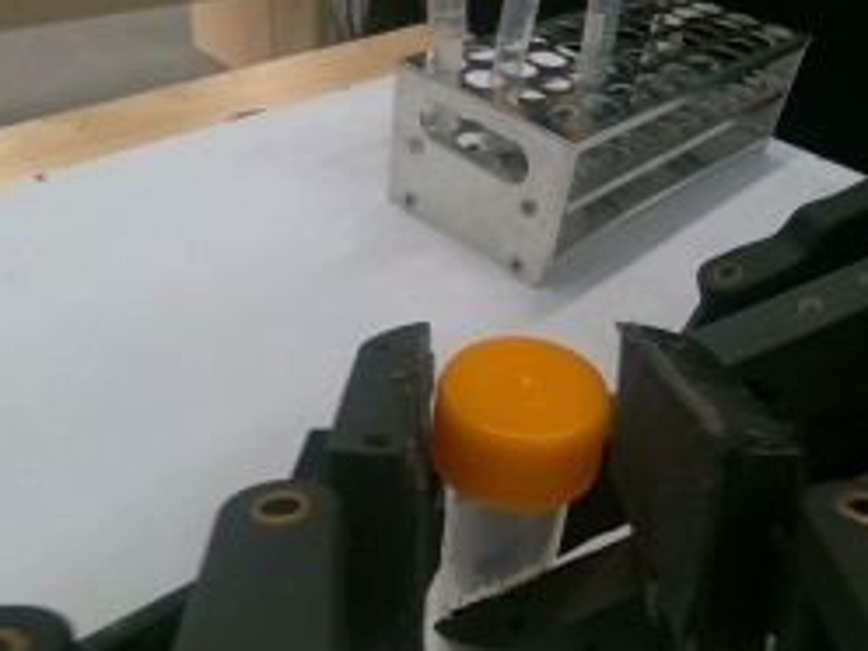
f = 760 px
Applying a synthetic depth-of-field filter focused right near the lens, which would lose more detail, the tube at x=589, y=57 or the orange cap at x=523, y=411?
The tube.
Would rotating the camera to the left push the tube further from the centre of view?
Yes.
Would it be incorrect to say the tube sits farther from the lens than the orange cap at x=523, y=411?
No.
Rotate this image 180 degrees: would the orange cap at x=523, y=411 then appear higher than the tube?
Yes.
